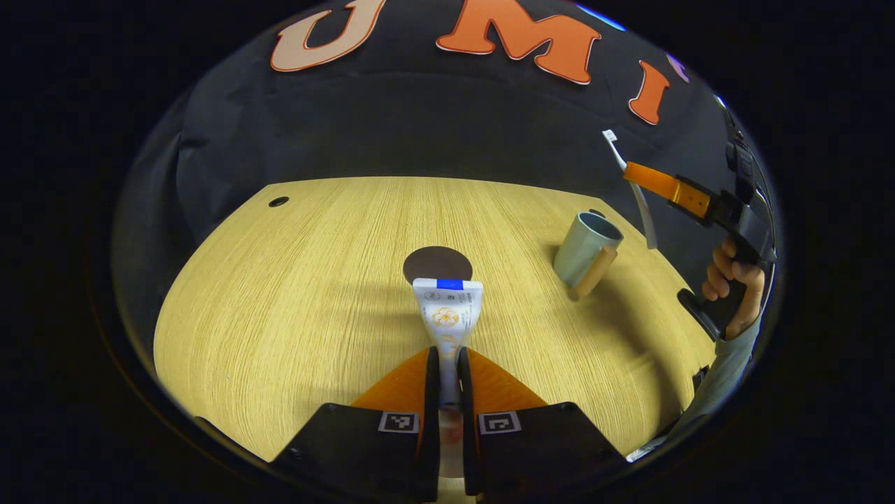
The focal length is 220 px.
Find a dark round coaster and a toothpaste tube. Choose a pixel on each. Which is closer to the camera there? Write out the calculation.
Dark round coaster: at (436, 264), depth ≈ 29.1 cm
Toothpaste tube: at (447, 315), depth ≈ 14.0 cm
Depths: 14.0 < 29.1
Closer: toothpaste tube
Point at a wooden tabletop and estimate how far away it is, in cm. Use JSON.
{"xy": [280, 315], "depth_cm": 19.5}
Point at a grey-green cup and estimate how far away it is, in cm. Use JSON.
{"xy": [584, 248], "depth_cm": 24.7}
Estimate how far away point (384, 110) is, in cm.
38.7
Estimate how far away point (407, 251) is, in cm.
30.7
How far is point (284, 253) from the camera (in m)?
0.276
